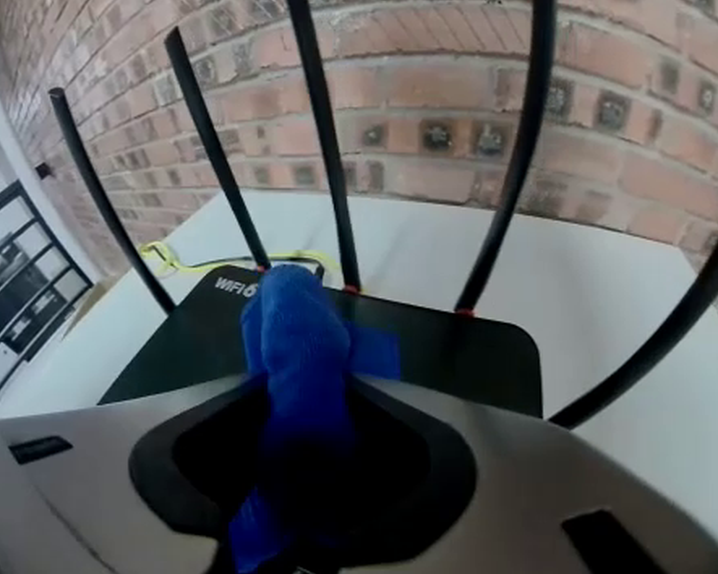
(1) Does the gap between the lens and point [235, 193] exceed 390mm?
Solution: no
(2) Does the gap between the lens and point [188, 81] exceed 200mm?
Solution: no
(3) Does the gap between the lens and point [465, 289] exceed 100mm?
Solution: yes
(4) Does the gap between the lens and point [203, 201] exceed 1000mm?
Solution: no
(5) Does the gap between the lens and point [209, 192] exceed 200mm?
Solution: yes
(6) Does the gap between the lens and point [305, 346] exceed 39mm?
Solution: yes
